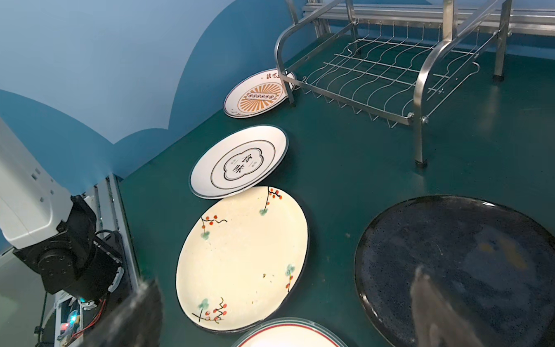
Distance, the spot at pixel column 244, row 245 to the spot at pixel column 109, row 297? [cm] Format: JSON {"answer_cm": 21.9}
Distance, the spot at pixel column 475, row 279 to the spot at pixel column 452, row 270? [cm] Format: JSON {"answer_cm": 2.0}
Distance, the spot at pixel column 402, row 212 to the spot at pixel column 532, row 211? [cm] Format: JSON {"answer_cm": 13.7}
